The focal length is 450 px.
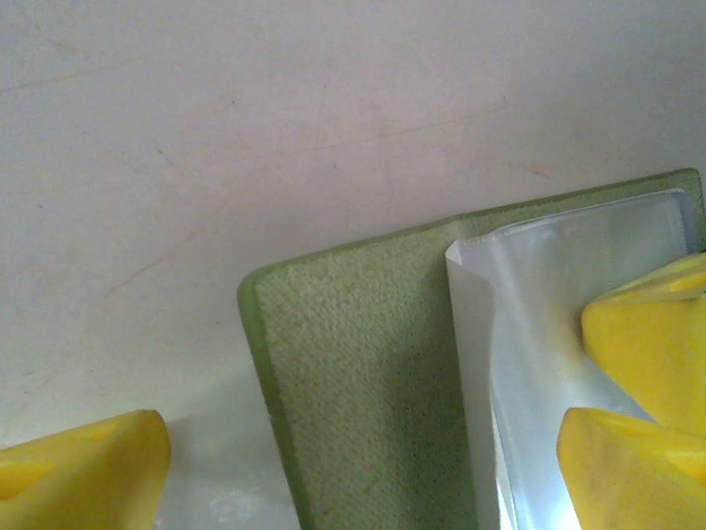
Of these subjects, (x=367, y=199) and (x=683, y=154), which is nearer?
(x=367, y=199)

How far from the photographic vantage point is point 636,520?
69mm

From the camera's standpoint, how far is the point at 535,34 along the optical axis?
0.401 feet

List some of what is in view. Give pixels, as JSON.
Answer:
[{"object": "card holder", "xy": [366, 382]}]

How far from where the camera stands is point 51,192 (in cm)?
9.9

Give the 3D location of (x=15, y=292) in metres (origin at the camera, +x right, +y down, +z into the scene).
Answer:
(-0.075, 0.006, 0.098)

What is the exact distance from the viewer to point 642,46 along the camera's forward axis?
0.425ft

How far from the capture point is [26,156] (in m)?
0.098

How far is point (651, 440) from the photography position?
7.4 cm

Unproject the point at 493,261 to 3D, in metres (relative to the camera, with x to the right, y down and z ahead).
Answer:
(0.038, -0.001, 0.122)

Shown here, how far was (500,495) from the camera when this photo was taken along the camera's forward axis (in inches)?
4.94

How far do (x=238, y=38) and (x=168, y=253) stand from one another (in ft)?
0.177

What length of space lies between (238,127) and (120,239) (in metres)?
0.038

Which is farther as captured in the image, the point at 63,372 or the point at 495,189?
the point at 495,189

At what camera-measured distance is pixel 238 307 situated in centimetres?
10.8

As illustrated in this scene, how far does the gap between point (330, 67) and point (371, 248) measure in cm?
4.6

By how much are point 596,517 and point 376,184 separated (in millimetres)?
85
